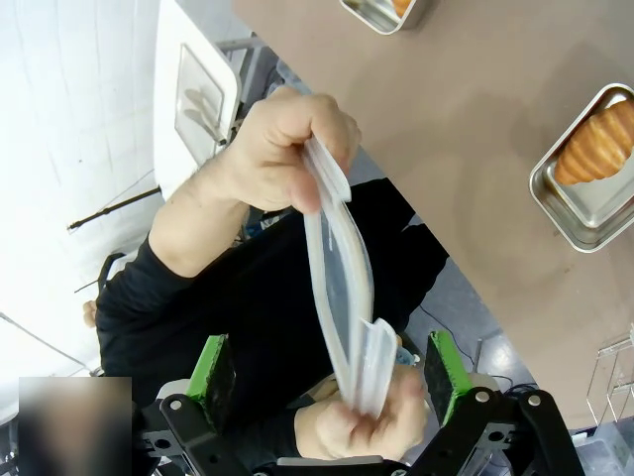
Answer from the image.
Depth to the table at (x=475, y=130), please.
Answer:
It's roughly 45.5 cm from the lens.
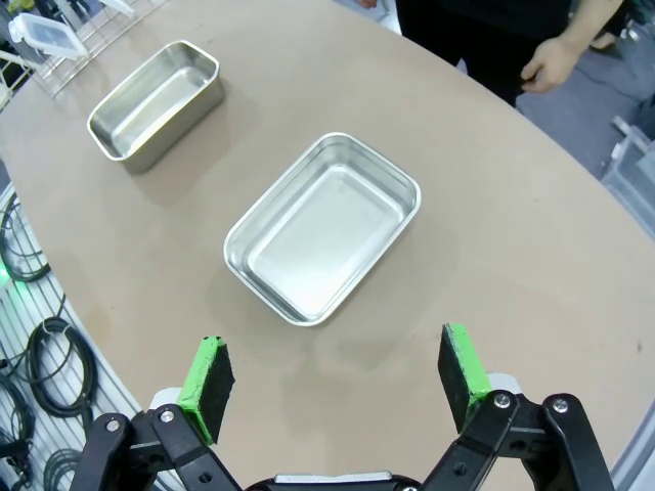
Depth to the spot at pixel (x=519, y=139), please.
Answer:
It's roughly 42.0 cm from the lens.
